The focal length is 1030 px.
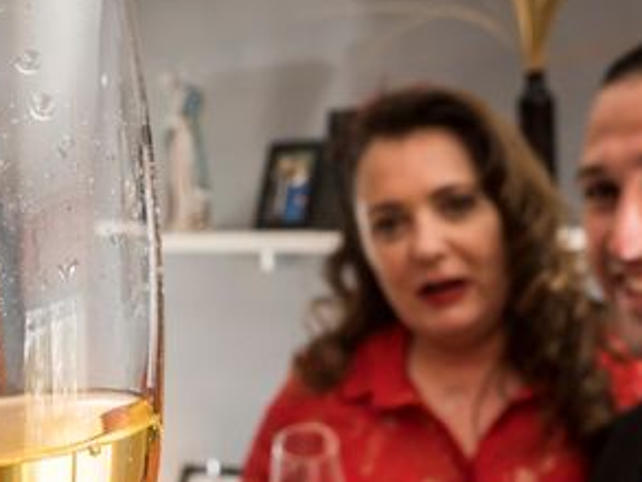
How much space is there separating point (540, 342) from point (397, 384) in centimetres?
25

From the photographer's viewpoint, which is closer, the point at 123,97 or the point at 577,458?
the point at 123,97

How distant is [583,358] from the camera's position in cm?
161

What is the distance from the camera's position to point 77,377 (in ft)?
0.91

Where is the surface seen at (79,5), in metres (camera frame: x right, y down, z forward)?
(-0.06, -0.06, 0.28)

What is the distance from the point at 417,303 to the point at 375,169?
0.77 ft

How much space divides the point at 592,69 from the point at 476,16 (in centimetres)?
42

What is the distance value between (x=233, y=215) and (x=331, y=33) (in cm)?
74

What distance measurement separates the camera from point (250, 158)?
3676mm

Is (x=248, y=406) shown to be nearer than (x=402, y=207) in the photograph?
No

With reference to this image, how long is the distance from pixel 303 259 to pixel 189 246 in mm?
385

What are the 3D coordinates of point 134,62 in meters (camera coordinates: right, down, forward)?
(-0.05, -0.05, 0.30)

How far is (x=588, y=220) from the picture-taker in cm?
135

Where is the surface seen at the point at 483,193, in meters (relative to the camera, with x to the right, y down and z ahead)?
(0.27, -0.08, 1.70)

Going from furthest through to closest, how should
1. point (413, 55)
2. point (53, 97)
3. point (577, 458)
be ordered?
point (413, 55) → point (577, 458) → point (53, 97)

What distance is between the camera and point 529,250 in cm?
169

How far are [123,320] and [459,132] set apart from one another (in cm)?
150

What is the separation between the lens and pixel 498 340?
5.69 feet

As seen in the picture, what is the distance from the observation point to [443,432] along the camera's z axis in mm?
1642

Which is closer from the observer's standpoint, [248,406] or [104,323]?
[104,323]

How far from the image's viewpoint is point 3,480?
0.27 m

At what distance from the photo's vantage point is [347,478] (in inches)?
65.7

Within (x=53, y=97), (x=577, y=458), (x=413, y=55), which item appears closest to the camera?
(x=53, y=97)
